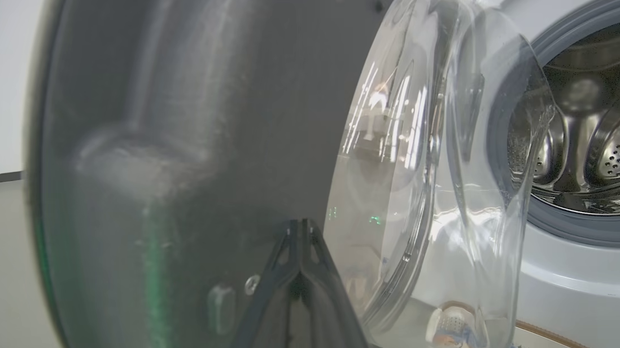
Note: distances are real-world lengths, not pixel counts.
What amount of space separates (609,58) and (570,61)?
0.06 meters

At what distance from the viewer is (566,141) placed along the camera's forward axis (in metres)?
0.60

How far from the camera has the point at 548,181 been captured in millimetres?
648

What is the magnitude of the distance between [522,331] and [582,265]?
0.15 metres

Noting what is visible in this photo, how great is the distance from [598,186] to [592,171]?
0.04 meters

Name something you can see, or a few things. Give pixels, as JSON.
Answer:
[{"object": "washing machine door", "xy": [173, 150]}]

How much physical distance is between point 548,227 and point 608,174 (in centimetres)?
33.4

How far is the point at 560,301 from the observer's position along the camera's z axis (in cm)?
43.0

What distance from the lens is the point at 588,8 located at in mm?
299

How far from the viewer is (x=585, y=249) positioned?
15.79 inches

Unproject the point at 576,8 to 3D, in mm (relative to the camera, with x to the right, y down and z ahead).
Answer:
(303, -189, 303)

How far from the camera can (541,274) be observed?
438 mm

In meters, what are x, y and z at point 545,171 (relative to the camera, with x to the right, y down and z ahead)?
(0.549, -0.007, 0.640)

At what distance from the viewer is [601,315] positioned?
0.40m

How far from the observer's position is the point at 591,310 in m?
0.41
